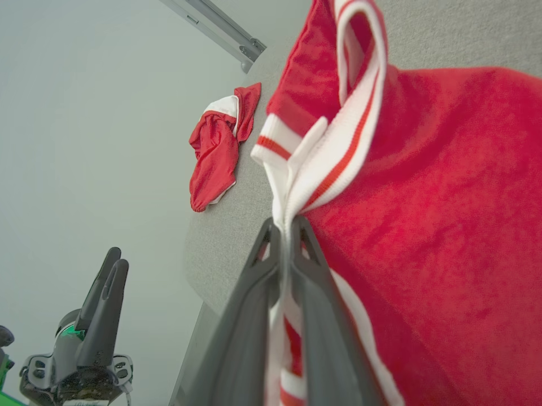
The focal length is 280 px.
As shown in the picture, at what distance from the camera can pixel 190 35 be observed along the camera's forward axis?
0.885 metres

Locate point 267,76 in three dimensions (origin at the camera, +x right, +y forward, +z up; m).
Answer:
(-0.006, 0.495, 0.226)

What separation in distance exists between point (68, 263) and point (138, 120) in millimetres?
427

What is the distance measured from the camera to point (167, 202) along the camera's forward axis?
2.812 ft

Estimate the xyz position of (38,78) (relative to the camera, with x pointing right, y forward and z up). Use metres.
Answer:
(-0.564, 0.663, 0.304)

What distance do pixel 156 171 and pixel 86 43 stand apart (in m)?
0.373

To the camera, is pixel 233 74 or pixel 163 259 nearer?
pixel 163 259

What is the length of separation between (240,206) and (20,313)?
0.669 meters

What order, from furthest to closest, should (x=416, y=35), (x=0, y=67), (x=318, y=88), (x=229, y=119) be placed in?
1. (x=0, y=67)
2. (x=229, y=119)
3. (x=416, y=35)
4. (x=318, y=88)

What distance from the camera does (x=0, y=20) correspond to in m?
0.615

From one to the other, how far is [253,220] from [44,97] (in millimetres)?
683

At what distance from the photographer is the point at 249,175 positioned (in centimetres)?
39.5

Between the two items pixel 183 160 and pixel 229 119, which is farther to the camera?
pixel 183 160

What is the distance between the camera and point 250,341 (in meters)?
0.062

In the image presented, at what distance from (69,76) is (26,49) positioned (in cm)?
9.9

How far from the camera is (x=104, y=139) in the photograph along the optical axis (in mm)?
752

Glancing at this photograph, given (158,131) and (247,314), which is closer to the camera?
(247,314)

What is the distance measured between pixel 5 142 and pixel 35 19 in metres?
0.311

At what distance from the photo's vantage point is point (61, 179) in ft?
2.290

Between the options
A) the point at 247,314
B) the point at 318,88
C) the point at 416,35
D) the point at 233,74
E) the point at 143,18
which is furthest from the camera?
the point at 233,74

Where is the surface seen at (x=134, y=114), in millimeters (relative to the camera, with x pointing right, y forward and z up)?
(-389, 794, 252)

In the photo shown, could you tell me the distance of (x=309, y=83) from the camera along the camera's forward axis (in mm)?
109

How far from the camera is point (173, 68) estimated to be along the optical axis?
0.858m
